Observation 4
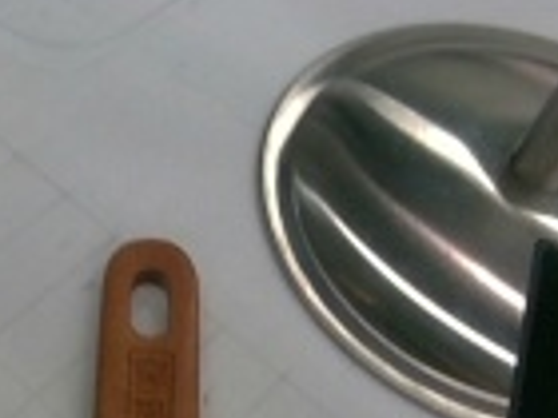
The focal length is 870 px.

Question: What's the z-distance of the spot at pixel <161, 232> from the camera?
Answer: 9.3 inches.

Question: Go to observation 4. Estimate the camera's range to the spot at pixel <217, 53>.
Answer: 11.2 inches.

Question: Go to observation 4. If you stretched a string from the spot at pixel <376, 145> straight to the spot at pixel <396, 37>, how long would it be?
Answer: 2.1 inches.

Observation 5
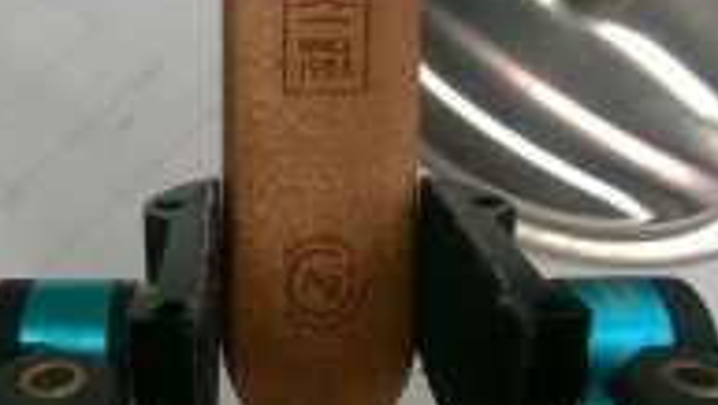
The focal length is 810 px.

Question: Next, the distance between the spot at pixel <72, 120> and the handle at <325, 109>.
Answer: 4.7 inches.

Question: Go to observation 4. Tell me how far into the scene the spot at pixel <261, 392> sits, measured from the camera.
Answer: 8.5 inches.

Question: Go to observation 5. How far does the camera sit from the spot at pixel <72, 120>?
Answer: 7.4 inches.

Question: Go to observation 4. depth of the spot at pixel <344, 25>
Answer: 11.9 inches.

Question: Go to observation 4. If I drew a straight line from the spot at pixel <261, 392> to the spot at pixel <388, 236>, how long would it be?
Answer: 2.3 inches.

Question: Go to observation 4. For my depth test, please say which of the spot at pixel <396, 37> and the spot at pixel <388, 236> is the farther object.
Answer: The spot at pixel <396, 37>.

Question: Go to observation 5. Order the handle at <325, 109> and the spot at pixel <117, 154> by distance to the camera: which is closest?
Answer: The handle at <325, 109>.

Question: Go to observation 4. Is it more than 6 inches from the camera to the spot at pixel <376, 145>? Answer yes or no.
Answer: Yes.

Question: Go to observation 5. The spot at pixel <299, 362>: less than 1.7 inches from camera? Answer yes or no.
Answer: No.

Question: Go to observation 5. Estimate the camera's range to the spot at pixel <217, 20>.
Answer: 8.3 inches.

